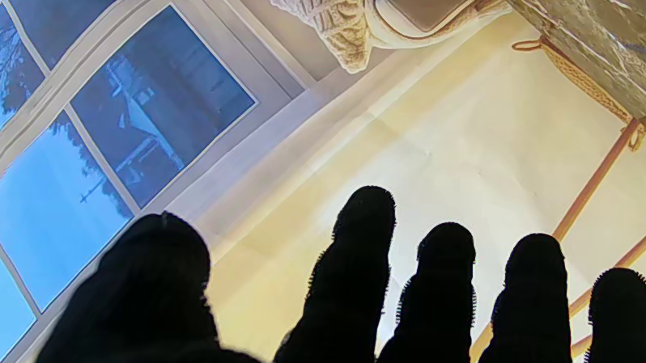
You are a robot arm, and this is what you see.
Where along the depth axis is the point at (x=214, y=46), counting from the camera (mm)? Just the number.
620
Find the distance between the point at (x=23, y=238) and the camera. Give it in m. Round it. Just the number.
0.68
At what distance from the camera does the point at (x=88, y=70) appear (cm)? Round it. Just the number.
68
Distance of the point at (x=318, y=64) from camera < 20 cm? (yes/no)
No.
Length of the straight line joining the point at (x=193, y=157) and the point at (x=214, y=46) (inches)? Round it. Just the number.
6
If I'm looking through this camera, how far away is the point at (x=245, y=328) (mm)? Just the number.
529
